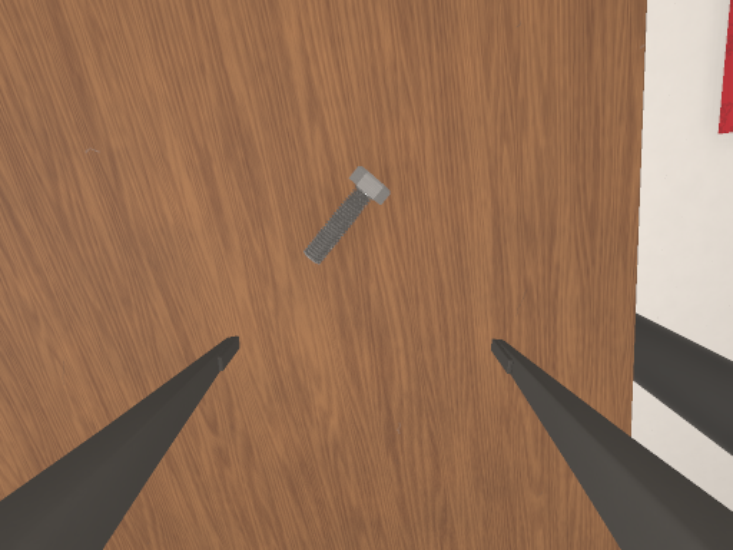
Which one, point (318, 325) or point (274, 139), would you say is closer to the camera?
point (274, 139)

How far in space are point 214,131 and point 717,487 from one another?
2.21 meters

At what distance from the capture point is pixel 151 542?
1.126 ft

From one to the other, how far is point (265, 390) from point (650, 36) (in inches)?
55.46

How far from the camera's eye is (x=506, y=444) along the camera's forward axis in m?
0.31

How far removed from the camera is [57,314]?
0.918ft

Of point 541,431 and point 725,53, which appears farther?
point 725,53

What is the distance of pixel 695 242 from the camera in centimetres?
117.2

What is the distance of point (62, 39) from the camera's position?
0.23 meters

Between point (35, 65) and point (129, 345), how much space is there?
20.8 cm

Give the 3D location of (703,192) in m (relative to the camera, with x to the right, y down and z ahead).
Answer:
(1.097, -0.268, 1.128)

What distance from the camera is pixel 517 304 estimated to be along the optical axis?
275 mm

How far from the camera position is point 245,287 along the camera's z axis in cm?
27.2

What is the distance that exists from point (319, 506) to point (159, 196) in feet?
1.01

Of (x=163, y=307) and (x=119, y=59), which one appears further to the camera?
(x=163, y=307)

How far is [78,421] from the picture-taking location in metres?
0.31

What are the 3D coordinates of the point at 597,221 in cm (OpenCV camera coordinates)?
(17.1, -4.0, 25.7)
